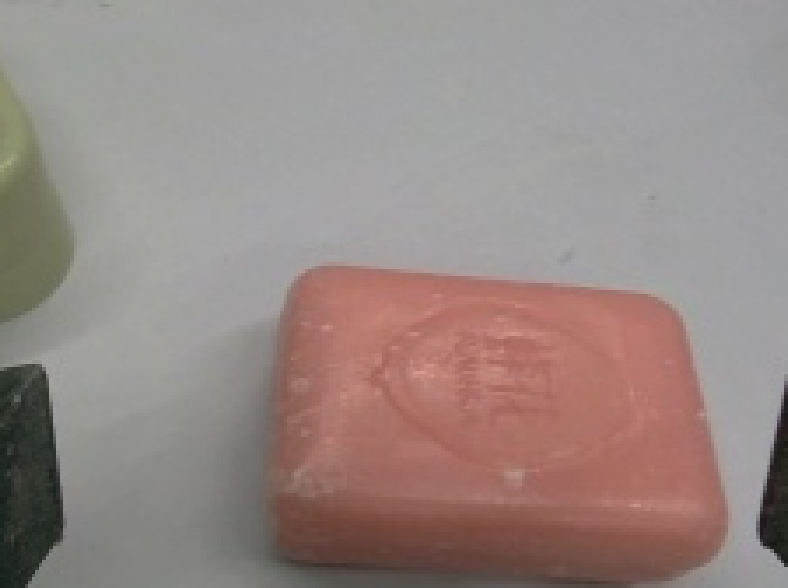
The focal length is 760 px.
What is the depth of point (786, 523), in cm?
8.7
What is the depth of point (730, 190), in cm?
20.7
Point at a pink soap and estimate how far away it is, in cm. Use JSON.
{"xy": [495, 449], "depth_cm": 12.1}
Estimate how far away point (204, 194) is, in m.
0.187
